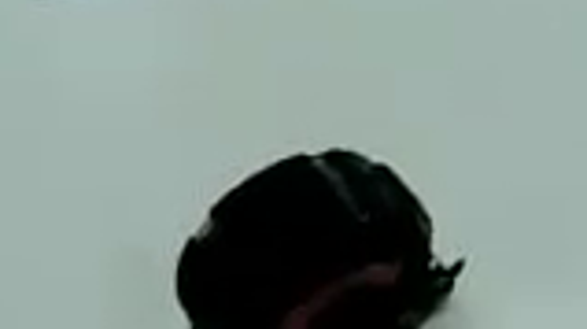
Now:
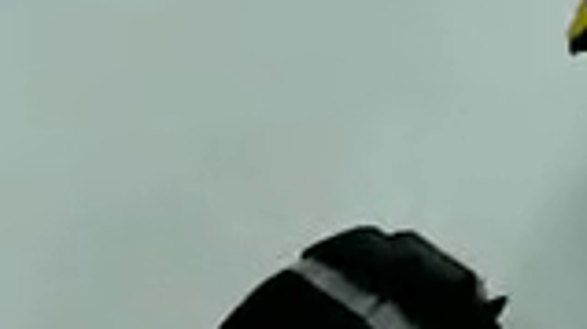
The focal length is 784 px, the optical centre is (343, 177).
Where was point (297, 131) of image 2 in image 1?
[377, 131]
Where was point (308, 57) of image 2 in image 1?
[404, 86]
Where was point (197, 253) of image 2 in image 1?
hidden
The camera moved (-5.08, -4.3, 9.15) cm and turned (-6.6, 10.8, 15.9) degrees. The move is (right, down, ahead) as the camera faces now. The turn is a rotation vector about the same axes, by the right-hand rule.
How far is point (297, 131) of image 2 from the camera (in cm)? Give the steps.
Same point in image 1: (377, 131)
Lens distortion: small
Without the rotation = (377, 131) rotated by (6.6, -10.8, -15.9) degrees = (202, 52)
Disparity in x = 202 - 297 = -95 px
Pixels from centre = 202 - 343 = -141 px
Depth = (focal length * move right - pixels from centre * move ahead) / disparity = (784 * (-5.08) - (-141) * 9.15) / (-95) = (-3982.72 - (-1290.15)) / (-95) = -2692.57 / (-95) = 28.3 cm
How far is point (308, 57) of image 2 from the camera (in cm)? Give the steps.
Same point in image 1: (404, 86)
Lens distortion: small
Without the rotation = (404, 86) rotated by (6.6, -10.8, -15.9) degrees = (216, 0)
Disparity in x = 216 - 308 = -92 px
Pixels from centre = 216 - 343 = -127 px
Depth = (focal length * move right - pixels from centre * move ahead) / disparity = (784 * (-5.08) - (-127) * 9.15) / (-92) = (-3982.72 - (-1162.05)) / (-92) = -2820.67 / (-92) = 30.7 cm
